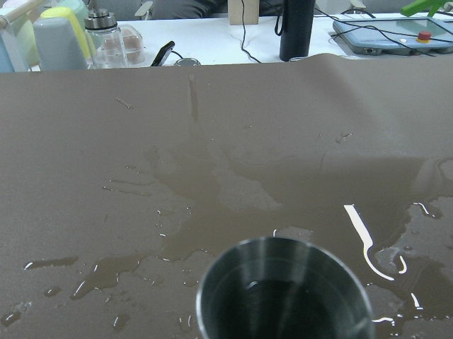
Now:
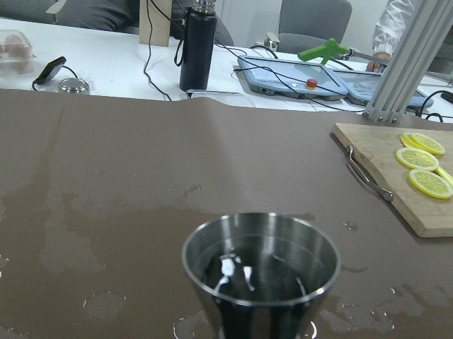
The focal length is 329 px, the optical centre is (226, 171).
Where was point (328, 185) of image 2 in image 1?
out of view
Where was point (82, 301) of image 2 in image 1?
[272, 232]
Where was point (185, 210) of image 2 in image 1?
[342, 154]
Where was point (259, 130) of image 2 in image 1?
[392, 78]
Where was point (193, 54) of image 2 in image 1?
[294, 21]
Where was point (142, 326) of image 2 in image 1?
[339, 257]
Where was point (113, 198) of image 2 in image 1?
[268, 147]
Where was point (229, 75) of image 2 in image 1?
[327, 42]
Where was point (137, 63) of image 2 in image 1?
[233, 42]
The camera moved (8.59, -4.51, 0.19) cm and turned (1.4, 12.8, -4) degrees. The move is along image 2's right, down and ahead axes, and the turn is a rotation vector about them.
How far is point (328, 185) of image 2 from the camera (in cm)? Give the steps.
Match in image 1: out of view, so can't triangulate
Estimated depth ≈ 43.6 cm
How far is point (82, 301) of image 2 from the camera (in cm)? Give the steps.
Match in image 1: (272, 232)
Lens distortion: small
With the camera's turn undone = (272, 232) rotated by (-1.4, -12.8, 4) degrees = (194, 241)
Disparity in x = 194 − 82 = 112 px
Pixels from centre = 194 − 226 = -32 px
Depth = (focal length × move right − pixels from centre × move ahead) ÷ disparity = (329 × 8.59 − (-32) × 0.19) ÷ 112 = (2826.11 − (-6.08)) ÷ 112 = 2832.19 ÷ 112 = 25.3 cm
